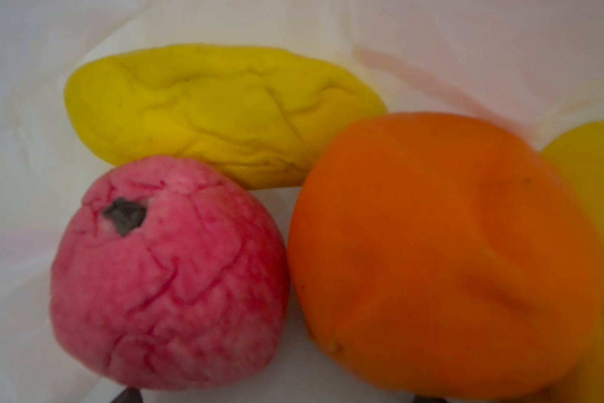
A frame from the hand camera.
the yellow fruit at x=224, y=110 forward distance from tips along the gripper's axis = 5 centimetres
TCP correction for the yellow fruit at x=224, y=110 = Left by 2 centimetres, up by 8 centimetres
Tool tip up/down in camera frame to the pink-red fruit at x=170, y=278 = Up
